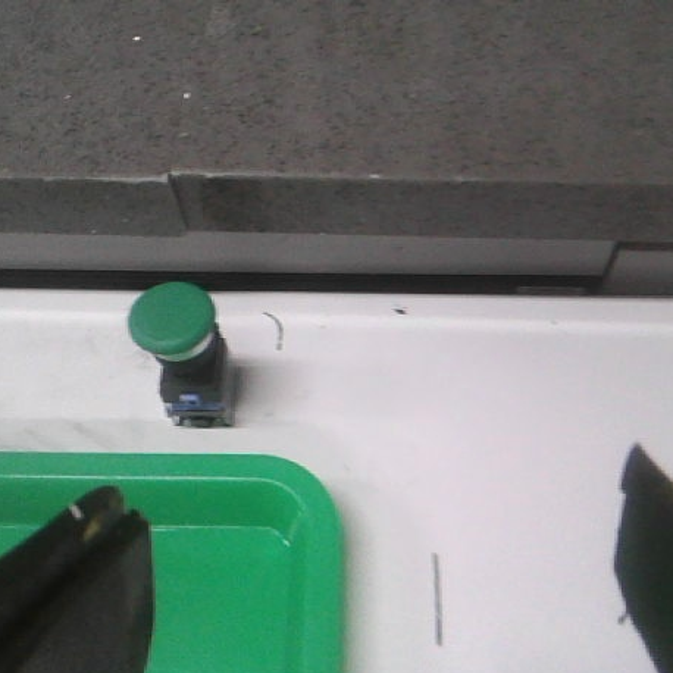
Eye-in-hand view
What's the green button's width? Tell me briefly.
In reality, the green button is 3.7 cm wide.
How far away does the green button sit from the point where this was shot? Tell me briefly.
The camera is separated from the green button by 31.3 cm.
